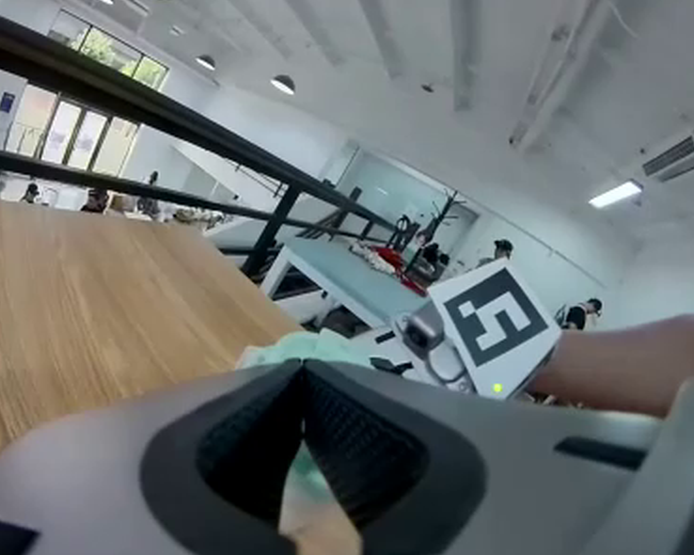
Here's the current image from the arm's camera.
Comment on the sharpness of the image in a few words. Slightly soft and blurry
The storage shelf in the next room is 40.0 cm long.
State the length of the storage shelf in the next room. 40.0 cm
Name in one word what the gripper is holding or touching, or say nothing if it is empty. Cloth
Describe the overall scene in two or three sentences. A tilted wide-angle view shows a bright indoor space with white walls, a white beamed ceiling and black railings. A wooden surface is on the left, with a gripper in the foreground and a forearm beside a black-and-white square marker on the right. Several people and a table with items on it are visible in the background.
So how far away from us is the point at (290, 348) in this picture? around 0.15 meters
